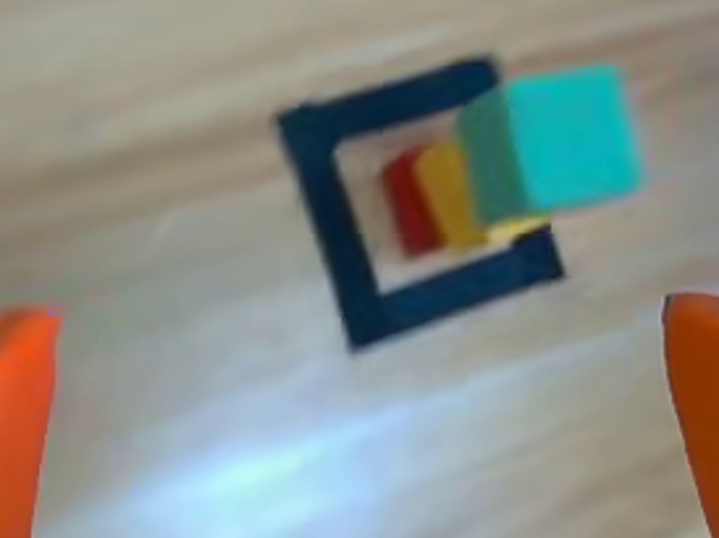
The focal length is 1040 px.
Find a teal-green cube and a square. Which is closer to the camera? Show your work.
Teal-green cube: pixel (547, 137), depth ≈ 34.2 cm
Square: pixel (313, 129), depth ≈ 41.9 cm
Depths: 34.2 < 41.9
Closer to the camera: teal-green cube
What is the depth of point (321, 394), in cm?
41.1
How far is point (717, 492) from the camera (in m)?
0.12
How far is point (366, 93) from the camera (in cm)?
42.5
